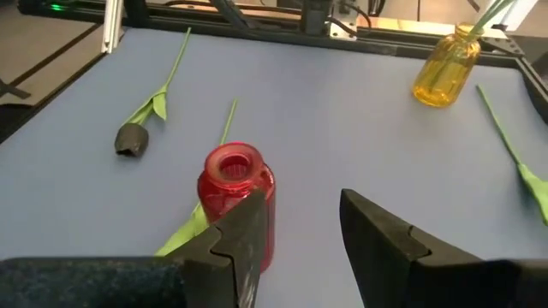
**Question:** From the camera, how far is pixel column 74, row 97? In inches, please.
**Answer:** Close to 16.3 in.

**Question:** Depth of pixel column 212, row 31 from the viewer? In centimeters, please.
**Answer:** 54.9 cm.

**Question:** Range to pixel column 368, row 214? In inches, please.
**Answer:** 3.2 in.

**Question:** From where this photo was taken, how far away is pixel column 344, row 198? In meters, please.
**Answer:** The camera is 0.100 m from pixel column 344, row 198.

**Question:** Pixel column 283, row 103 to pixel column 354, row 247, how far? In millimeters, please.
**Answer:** My estimate is 342 mm.

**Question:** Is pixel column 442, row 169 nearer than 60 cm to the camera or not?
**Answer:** Yes

